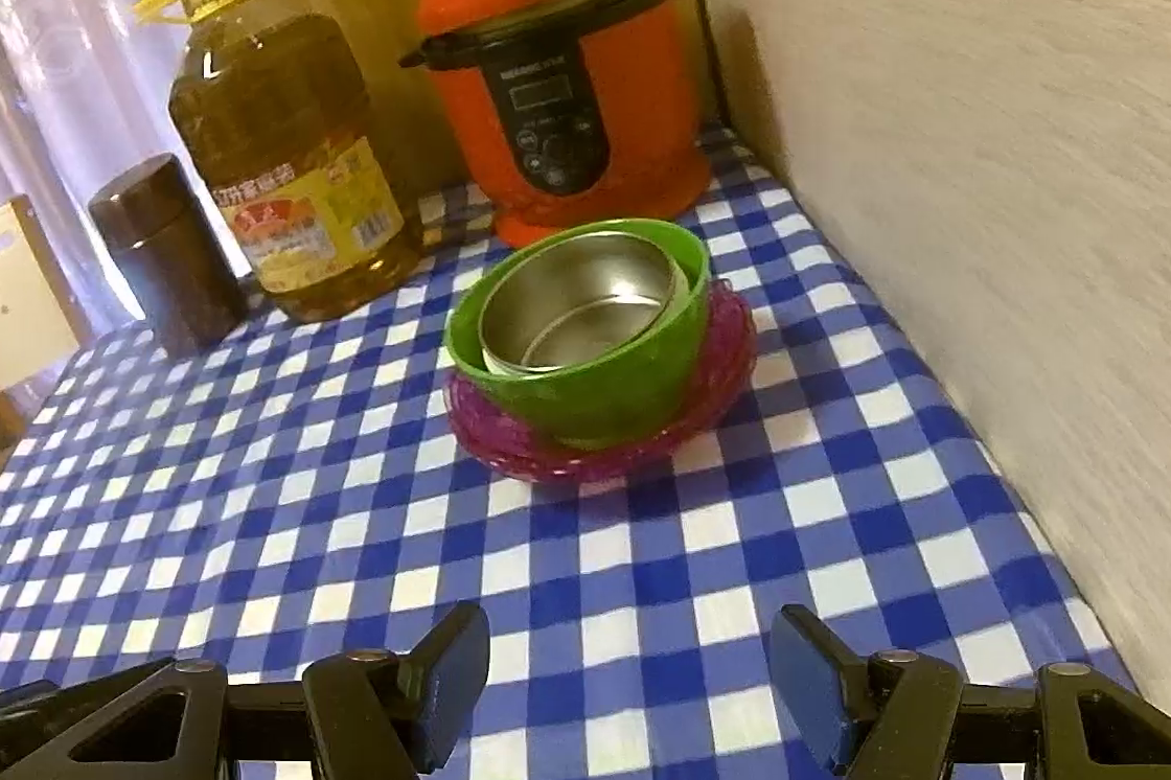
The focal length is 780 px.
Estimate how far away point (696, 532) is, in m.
0.396
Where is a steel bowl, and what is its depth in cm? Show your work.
Location: (588, 292)
Edges: (481, 345), (668, 255)
Size in the image = √((668 − 481)² + (345 − 255)²) = 208 px
Real size ≈ 11.6 cm
Distance = focal length × real size / size in the image = 780 × 11.6 / 208 = 43.5 cm
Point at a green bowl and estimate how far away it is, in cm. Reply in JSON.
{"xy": [622, 395], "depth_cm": 38.6}
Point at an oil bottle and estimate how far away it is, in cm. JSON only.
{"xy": [268, 102], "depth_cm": 55.6}
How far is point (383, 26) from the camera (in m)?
0.686
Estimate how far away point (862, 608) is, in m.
0.337
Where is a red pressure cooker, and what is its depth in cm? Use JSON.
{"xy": [553, 51], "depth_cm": 52.0}
